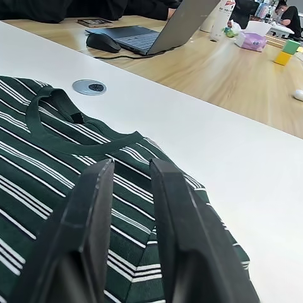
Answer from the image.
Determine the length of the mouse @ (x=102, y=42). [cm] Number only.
9.2
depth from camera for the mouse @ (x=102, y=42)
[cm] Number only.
52.8
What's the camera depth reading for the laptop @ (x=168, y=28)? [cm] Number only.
53.3
